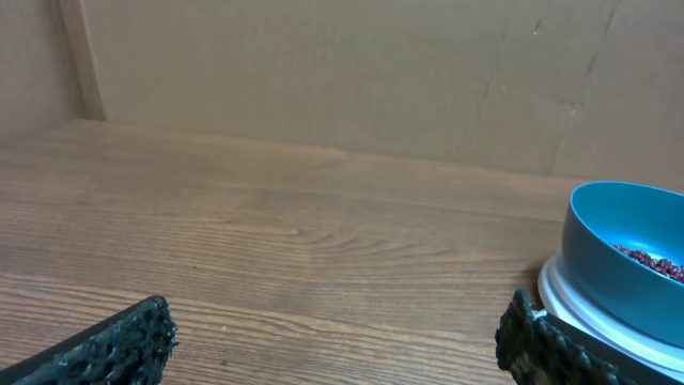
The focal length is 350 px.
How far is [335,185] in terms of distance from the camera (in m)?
0.51

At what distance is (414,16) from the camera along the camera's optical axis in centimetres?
51.9

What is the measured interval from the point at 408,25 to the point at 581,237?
0.39 metres

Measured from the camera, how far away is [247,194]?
0.47 metres

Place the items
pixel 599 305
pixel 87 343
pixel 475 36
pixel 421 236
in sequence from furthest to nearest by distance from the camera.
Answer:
1. pixel 475 36
2. pixel 421 236
3. pixel 599 305
4. pixel 87 343

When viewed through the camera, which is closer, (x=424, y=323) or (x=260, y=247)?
(x=424, y=323)

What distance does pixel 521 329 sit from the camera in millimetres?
89

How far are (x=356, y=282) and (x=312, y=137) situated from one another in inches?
13.62

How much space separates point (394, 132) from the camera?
0.61 meters

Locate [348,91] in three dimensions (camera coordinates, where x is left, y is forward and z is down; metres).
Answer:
(-0.009, 0.580, -0.171)

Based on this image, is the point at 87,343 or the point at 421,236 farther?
the point at 421,236

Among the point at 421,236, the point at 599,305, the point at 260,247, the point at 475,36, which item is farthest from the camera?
the point at 475,36

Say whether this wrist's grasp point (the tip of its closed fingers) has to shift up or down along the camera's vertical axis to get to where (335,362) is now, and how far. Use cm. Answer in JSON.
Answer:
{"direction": "down", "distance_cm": 9.6}

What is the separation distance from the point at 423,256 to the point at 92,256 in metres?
0.34

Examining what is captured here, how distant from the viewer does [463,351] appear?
28.5cm

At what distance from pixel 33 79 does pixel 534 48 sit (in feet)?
2.62

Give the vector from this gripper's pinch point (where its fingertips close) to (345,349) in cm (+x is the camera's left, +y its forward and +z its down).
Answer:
(-0.3, 18.3, 9.1)

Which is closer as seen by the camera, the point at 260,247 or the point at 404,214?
the point at 260,247

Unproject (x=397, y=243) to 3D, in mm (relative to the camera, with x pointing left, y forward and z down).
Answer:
(-62, 403, 57)

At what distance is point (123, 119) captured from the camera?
64.3 cm

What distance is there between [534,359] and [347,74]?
0.54 metres

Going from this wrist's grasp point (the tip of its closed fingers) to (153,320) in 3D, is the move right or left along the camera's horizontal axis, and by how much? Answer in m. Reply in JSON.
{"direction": "left", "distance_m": 0.047}

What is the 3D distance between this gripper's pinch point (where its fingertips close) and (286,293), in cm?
24.1

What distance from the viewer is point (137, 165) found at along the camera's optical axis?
1.682 feet

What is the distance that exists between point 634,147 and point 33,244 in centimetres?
84.9

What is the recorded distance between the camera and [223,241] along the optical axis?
0.38 metres

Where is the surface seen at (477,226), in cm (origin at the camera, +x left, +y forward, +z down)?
(-17.2, 44.6, 4.2)
